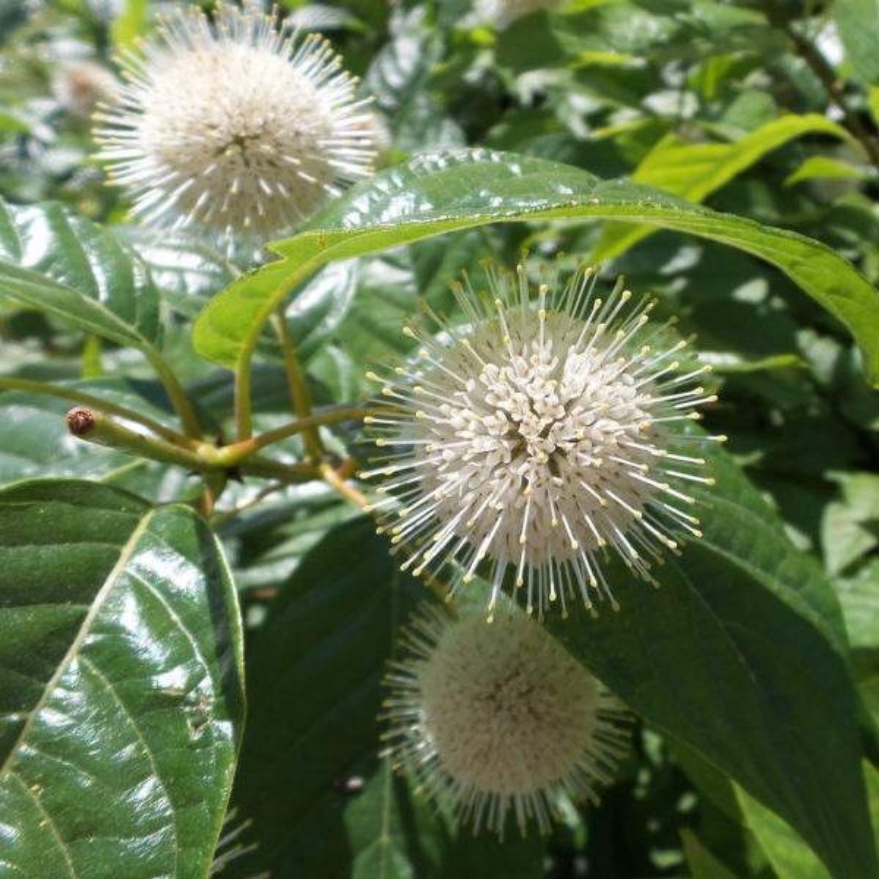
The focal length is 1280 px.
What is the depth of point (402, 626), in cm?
16.1
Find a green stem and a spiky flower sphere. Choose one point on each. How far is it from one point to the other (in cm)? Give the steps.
Green stem: at (176, 453), depth ≈ 13.3 cm
Spiky flower sphere: at (538, 438), depth ≈ 12.0 cm
Difference in the image plane ≈ 3.7 cm
Depth difference = 13.3 - 12.0 = 1.3 cm
Distance = sqrt(difference in the image plane^2 + depth difference^2) = sqrt(3.7^2 + 1.3^2) = 3.9 cm
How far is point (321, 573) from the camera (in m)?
0.16
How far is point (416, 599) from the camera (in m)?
0.16
